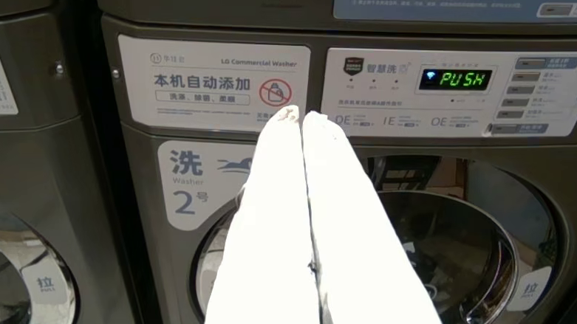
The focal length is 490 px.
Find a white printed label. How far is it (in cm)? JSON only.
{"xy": [205, 85], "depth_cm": 50.1}
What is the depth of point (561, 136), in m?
0.54
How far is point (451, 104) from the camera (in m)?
0.51
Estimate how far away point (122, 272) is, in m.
0.77
